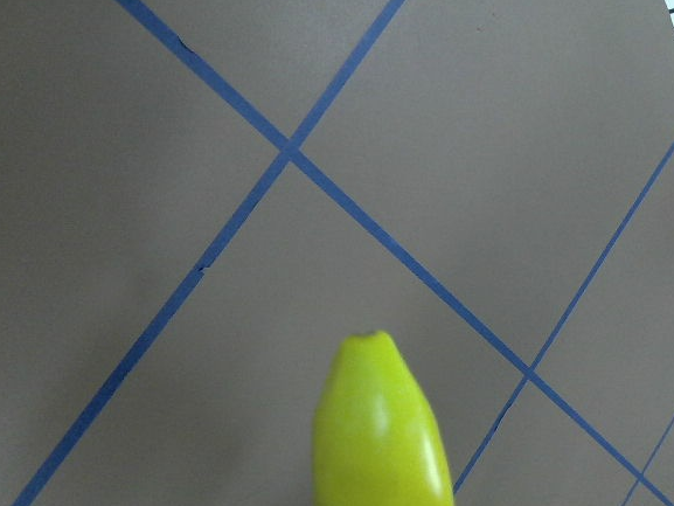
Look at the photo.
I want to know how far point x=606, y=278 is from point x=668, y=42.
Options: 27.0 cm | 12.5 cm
27.0 cm
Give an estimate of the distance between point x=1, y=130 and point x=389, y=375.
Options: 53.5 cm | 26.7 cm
26.7 cm
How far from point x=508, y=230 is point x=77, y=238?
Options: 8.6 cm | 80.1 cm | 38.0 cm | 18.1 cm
38.0 cm
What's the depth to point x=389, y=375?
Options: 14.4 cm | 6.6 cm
14.4 cm
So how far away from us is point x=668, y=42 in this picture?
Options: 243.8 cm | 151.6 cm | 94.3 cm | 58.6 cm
58.6 cm
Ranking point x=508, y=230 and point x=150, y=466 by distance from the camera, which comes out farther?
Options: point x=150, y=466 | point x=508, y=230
point x=508, y=230
